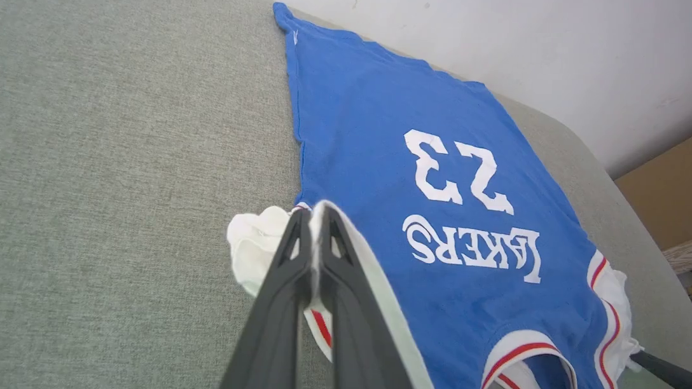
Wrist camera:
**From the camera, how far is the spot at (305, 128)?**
0.261 m

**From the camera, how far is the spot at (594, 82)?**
0.756 m

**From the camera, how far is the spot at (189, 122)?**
0.220 m

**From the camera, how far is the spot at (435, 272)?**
0.251 m

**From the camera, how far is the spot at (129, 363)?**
0.157 m

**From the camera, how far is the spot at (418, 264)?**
0.249 m

